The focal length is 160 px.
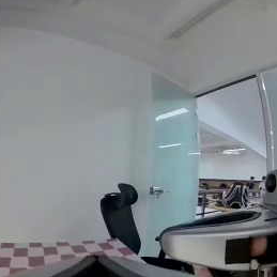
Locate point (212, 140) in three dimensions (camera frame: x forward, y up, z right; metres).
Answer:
(3.546, -0.007, 1.589)

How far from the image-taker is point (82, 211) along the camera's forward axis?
49.32 inches

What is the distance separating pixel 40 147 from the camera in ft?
3.765

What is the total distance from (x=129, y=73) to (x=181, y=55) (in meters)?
1.331

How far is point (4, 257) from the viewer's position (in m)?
0.378

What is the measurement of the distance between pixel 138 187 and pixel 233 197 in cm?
178.3

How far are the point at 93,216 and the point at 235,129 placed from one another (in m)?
3.332

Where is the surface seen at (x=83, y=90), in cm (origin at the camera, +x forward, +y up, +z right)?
(148.6, 47.2, -49.3)

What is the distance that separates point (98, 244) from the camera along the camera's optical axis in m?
0.694

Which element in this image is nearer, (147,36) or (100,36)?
(100,36)

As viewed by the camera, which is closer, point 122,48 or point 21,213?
point 21,213

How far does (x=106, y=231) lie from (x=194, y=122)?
1.823 m

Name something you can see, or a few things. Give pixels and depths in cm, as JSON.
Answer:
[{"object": "checked cloth", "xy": [21, 255], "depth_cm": 42.3}]

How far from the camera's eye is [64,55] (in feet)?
4.735

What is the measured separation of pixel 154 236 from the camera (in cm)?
159.8

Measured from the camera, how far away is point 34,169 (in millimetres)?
1084

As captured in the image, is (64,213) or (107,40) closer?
(64,213)

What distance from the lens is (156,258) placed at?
3.774 ft
